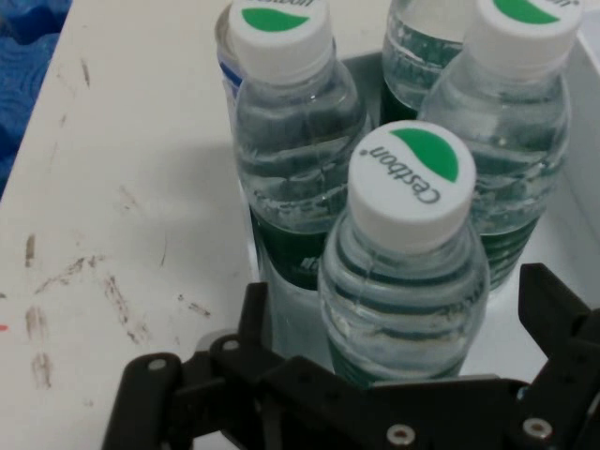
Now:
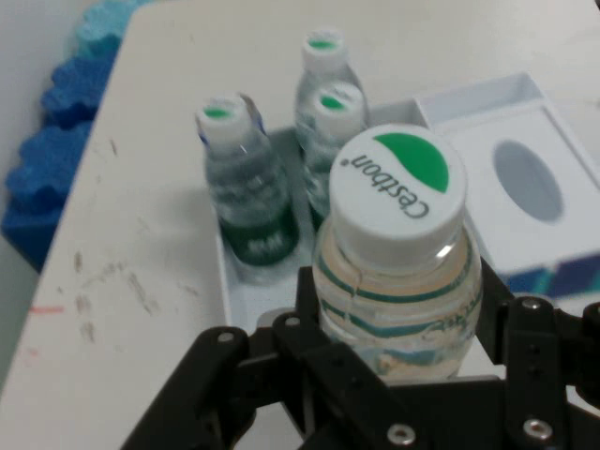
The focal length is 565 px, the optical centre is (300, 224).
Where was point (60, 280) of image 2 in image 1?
[2, 280]
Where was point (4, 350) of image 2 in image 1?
out of view
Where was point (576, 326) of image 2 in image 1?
out of view
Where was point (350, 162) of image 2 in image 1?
moved
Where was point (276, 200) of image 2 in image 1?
hidden
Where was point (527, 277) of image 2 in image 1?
out of view
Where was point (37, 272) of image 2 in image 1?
out of view
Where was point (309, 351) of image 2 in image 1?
on the gripper
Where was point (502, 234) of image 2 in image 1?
out of view
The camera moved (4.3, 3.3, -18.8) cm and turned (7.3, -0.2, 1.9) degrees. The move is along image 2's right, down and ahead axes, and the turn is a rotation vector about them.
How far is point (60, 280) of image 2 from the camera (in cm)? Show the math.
Same point in image 1: (2, 280)
Lens distortion: small
With the camera's turn undone = (2, 280) rotated by (-7.3, 0.2, -1.9) degrees = (1, 364)
Shift in y = 364 - 280 = 84 px
Pixels from centre = 364 - 224 = 140 px
Depth = (focal length × move down - pixels from centre × move ahead) / shift = (565 × 3.3 - 140 × (-18.8)) / 84 = (1864.5 - (-2632)) / 84 = 4496.5 / 84 = 53.5 cm
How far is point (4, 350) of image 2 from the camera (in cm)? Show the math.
Same point in image 1: out of view, so can't triangulate
Depth by eye ≈ 70.3 cm
